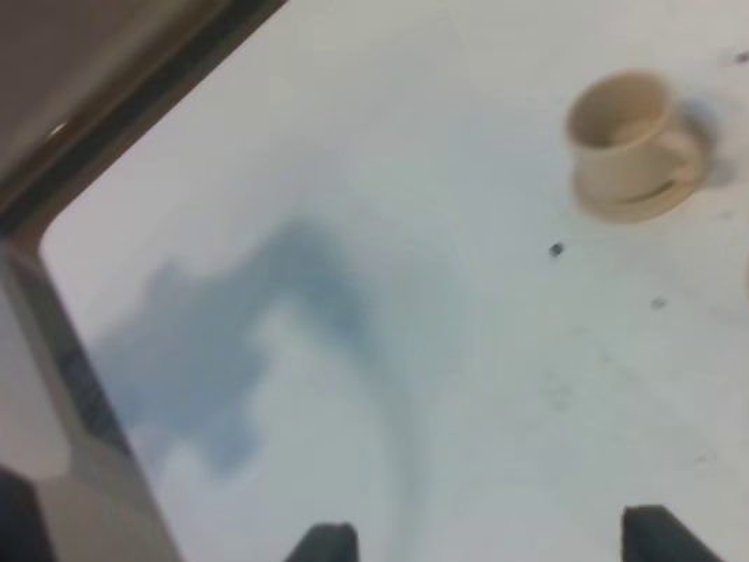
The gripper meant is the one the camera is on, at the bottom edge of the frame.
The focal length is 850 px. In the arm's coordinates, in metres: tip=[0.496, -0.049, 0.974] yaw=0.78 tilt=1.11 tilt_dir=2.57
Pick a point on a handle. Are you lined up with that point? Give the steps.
Handle: pixel (679, 143)
Going straight down, the gripper lands: below the image
Error right in the image ≈ 0.047 m
Error up in the image ≈ 0.263 m
Image right, in the arm's axes = (cos(yaw), sin(yaw)) = (cos(0.78), sin(0.78)) = (0.711, 0.703)
Image up, in the arm's axes = (-sin(yaw), cos(yaw)) = (-0.703, 0.711)
Move = error right · image right + error up · image up = 0.047 · (0.711, 0.703) + 0.263 · (-0.703, 0.711) = (-0.151, 0.220) m
Goal = tip + move = (0.496, -0.049) + (-0.151, 0.220) = (0.345, 0.171) m
Length of the move = √((-0.151)² + 0.220²) = 0.267 m
Lined up (within 0.02 m)? 0.267 ≥ 0.02, so no
